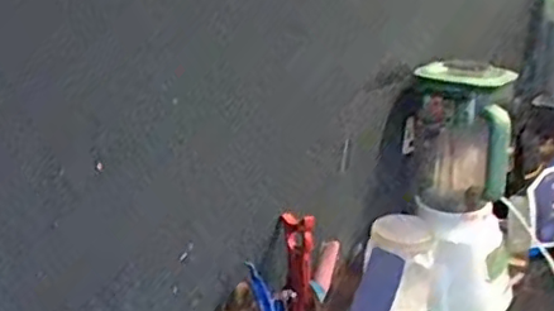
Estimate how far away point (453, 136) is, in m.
1.040
